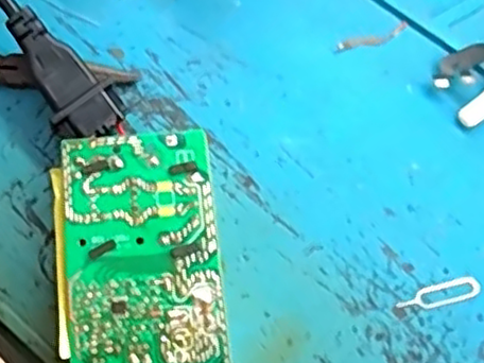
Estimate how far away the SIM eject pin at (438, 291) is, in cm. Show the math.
Edges: (395, 307), (481, 284)
Actual size ~ 3.4 cm
Size in the image = sqrt((481 - 395)**2 + (307 - 284)**2) = 89 px
Focal length ~ 730 px
Depth = focal length * actual size / size in the image = 730 * 3.4 / 89 = 27.9 cm
